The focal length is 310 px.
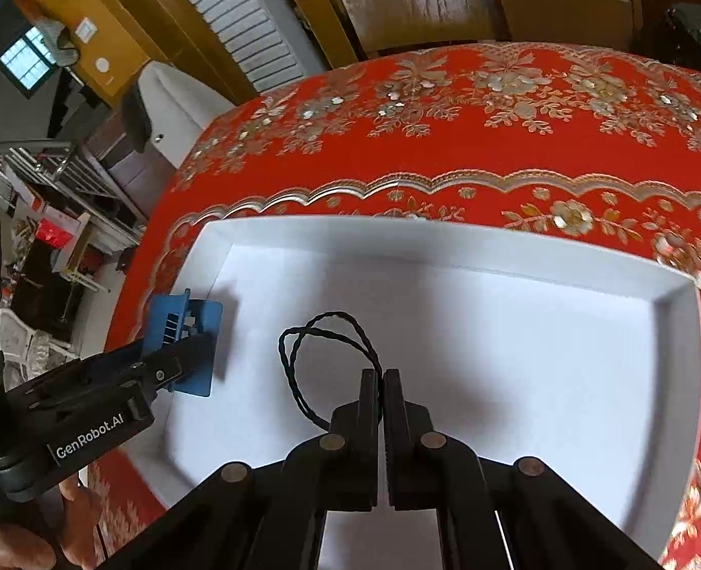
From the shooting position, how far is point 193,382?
0.561 feet

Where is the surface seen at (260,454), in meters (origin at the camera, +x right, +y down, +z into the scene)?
(-0.058, 0.104, 0.169)

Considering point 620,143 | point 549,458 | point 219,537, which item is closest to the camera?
point 219,537

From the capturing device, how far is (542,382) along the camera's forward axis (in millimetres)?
128

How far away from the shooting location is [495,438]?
4.96 inches

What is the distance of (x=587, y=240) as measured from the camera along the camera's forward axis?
0.486ft

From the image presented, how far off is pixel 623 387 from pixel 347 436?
0.463 ft

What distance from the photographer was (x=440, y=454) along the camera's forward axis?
2.73 inches

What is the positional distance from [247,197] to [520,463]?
301 millimetres

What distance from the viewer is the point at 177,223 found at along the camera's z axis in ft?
1.105

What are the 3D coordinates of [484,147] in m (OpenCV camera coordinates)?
(0.100, -0.107, 0.208)

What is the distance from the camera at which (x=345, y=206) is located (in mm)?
231

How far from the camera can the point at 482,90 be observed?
23.9 cm

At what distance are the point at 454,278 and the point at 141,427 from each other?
6.75 inches

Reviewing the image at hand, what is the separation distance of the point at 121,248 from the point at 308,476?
292.3 centimetres

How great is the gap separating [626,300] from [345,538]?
7.97 inches

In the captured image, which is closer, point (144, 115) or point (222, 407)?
point (222, 407)

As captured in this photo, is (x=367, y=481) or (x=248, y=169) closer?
(x=367, y=481)

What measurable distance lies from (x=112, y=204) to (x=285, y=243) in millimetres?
2270

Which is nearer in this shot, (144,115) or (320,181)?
(320,181)

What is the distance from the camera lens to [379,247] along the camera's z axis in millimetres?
188

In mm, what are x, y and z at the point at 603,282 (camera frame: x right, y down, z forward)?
(132, -3, 125)

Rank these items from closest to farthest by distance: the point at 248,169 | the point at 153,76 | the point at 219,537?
1. the point at 219,537
2. the point at 248,169
3. the point at 153,76
